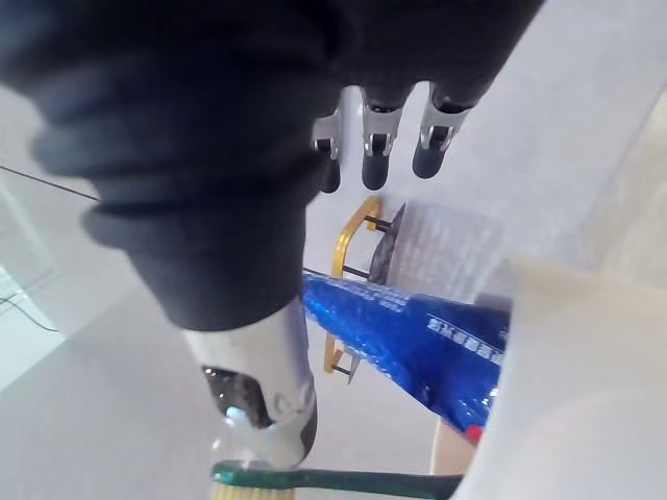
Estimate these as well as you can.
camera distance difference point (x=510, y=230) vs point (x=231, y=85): 32 centimetres
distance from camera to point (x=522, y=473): 6 centimetres
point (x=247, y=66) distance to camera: 4 centimetres
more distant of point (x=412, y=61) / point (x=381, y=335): point (x=381, y=335)
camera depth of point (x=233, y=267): 6 centimetres
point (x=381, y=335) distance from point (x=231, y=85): 12 centimetres
